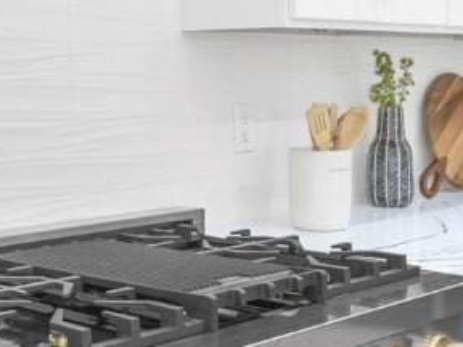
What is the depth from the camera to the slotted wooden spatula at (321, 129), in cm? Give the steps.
Opposite edges: (322, 103), (319, 151)
True span parallel to the image plane ≈ 10.1 cm
Span in pixels = √((322 - 319)² + (151 - 103)²) = 48 px
Focal length ≈ 1080 px
Depth = focal length · true span / span in pixels = 1080 · 10.1 / 48 = 227.2 cm
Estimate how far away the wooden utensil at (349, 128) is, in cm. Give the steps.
Opposite edges: (356, 106), (347, 149)
True span parallel to the image plane ≈ 9.5 cm
Span in pixels = √((356 - 347)² + (149 - 106)²) = 44 px
Depth = focal length · true span / span in pixels = 1080 · 9.5 / 44 = 233.2 cm
